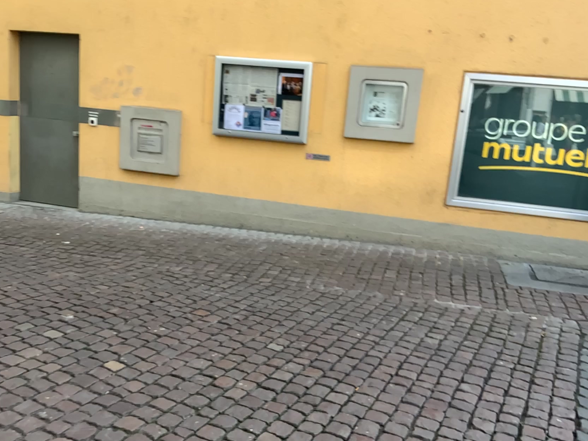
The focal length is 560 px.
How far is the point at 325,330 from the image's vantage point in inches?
137

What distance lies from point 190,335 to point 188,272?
4.22 feet

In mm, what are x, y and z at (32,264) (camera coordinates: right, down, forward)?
(-2053, 344, 4424)

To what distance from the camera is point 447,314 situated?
3879mm

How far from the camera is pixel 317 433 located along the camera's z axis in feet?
7.69

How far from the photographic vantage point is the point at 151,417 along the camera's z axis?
2400 millimetres

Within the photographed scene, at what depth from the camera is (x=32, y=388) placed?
257 centimetres

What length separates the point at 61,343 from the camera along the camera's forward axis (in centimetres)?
304

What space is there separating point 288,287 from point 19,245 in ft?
8.26

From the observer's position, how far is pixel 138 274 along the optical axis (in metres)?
4.37

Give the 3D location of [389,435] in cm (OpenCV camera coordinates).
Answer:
(40, 90, 236)

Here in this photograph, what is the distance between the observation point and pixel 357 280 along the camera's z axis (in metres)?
4.55

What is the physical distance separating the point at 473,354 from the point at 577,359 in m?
0.60

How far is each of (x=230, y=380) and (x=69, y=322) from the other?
1.17 meters

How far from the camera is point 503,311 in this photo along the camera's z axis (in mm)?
3988

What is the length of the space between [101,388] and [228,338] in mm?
839

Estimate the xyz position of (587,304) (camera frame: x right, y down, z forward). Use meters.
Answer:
(2.24, 0.64, 4.31)
